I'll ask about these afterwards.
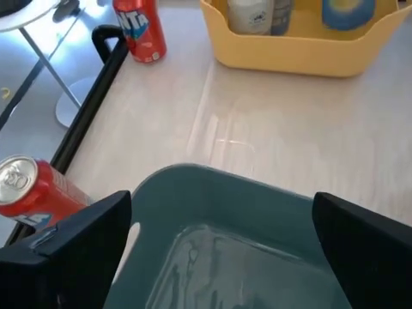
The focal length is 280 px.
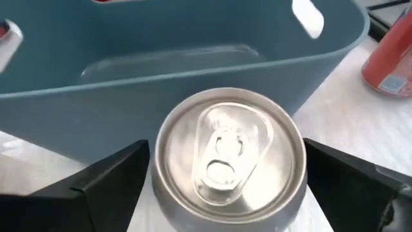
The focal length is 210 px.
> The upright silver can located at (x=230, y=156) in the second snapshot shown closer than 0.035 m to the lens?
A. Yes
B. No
B.
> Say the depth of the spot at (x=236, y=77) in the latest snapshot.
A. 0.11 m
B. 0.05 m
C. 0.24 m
A.
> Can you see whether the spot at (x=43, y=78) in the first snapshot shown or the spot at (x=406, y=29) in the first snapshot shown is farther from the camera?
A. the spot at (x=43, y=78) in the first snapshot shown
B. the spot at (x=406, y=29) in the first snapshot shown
A.
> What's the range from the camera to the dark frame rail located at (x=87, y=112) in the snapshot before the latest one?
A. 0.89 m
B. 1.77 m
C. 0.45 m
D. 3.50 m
C.
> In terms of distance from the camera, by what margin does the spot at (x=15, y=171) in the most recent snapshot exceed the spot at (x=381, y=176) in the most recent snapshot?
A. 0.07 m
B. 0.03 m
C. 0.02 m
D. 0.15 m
D.
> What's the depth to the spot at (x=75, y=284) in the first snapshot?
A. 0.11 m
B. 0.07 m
B.
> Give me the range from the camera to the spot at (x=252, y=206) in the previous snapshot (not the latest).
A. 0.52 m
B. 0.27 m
B.
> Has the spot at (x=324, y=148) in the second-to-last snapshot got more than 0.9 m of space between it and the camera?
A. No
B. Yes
A.
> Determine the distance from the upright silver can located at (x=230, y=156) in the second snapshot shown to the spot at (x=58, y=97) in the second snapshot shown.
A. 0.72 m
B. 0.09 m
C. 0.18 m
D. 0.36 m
B.
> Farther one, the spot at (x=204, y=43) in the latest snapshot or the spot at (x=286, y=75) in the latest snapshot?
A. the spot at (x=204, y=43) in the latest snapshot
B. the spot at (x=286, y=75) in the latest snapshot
A.
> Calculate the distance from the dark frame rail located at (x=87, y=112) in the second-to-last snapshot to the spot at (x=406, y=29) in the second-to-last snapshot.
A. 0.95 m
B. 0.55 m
B.
